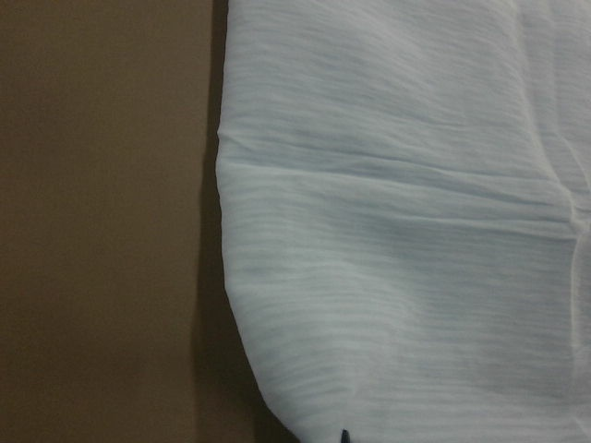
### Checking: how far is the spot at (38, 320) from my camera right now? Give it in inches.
That's 6.1 in.

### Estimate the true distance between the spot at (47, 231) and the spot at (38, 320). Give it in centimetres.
3.3 cm or so.

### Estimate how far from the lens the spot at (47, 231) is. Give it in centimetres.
Depth: 16.3 cm.

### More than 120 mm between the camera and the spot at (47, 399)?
yes

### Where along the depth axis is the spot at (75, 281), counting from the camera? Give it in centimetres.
About 16.2 cm.

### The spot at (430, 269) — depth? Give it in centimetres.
Estimated at 19.9 cm.

